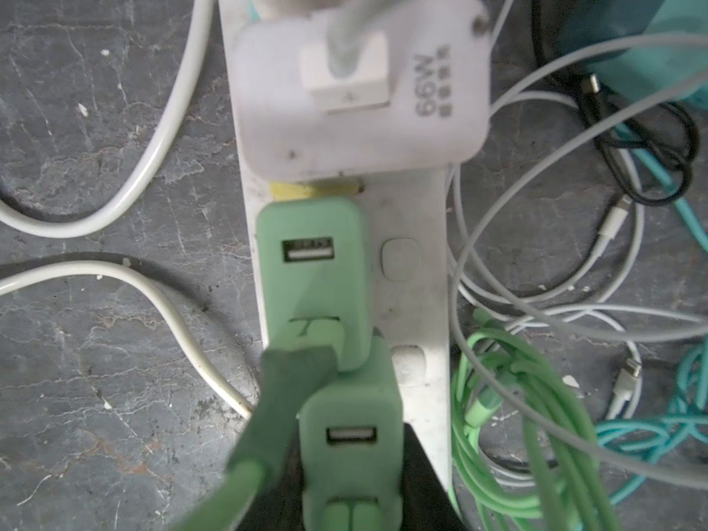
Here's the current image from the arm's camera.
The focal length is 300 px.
- true distance the surface at (502, 311) to the surface at (636, 162): 3 inches
- camera range to the surface at (502, 311): 6 inches
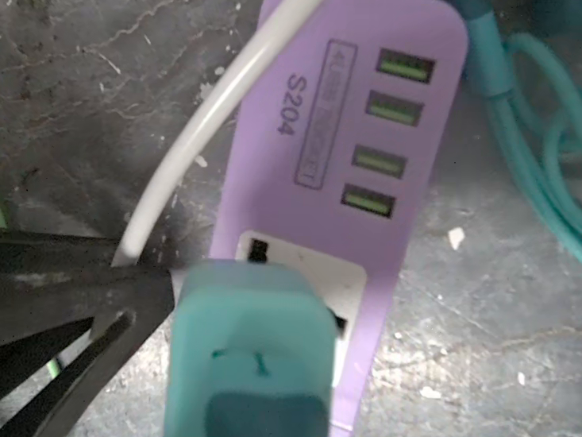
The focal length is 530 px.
- true distance the surface at (465, 195) to the surface at (28, 137): 6 inches
- camera range to the surface at (461, 29): 5 inches
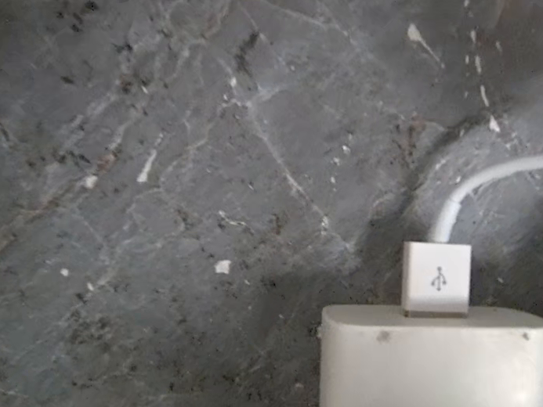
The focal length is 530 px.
- true distance the surface at (235, 289) to the surface at (431, 9): 3 inches
- camera range to the surface at (370, 282): 5 inches
